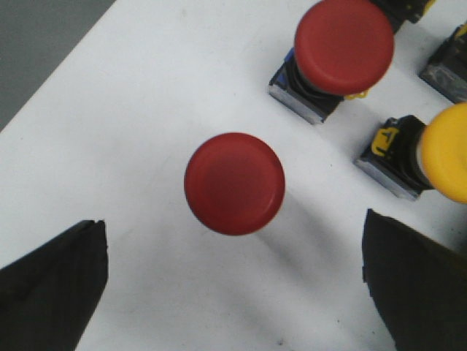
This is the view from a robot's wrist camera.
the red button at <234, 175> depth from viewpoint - 13.4 cm
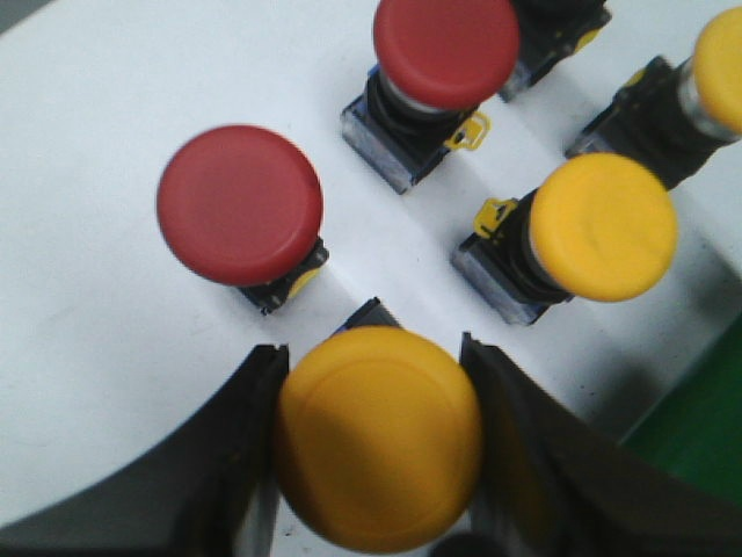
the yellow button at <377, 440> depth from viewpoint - 10.1 cm
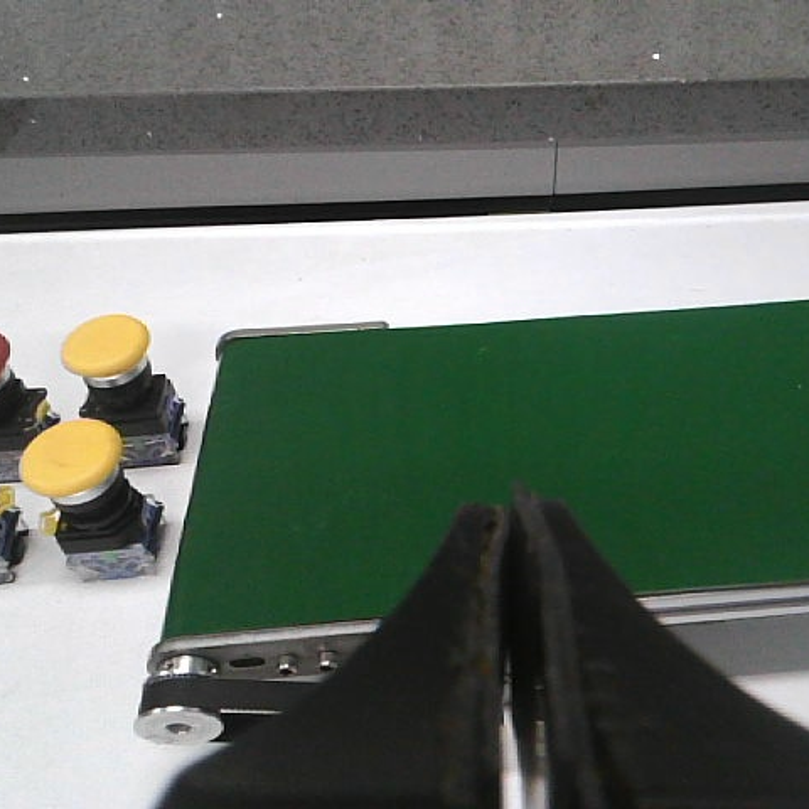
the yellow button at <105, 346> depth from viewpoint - 37.5 cm
